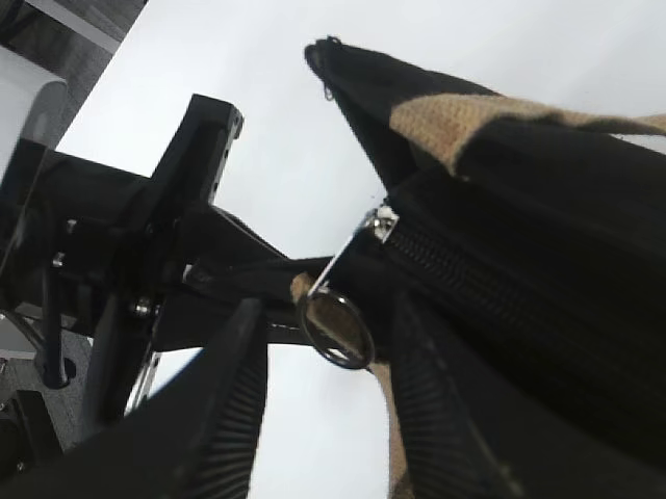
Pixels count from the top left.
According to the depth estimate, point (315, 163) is 393mm from the camera.
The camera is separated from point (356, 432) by 304mm.
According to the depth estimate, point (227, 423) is 78mm from the camera.
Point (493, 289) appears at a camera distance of 99mm.
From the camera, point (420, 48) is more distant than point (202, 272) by 183mm.
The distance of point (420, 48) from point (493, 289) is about 303mm.
